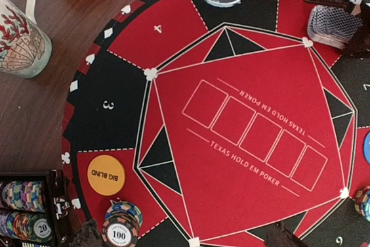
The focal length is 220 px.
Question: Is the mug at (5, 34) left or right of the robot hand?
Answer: left

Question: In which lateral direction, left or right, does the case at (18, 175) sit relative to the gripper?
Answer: left

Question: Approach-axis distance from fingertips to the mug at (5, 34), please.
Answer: about 5.3 inches

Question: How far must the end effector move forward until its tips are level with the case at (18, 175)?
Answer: about 4.5 inches

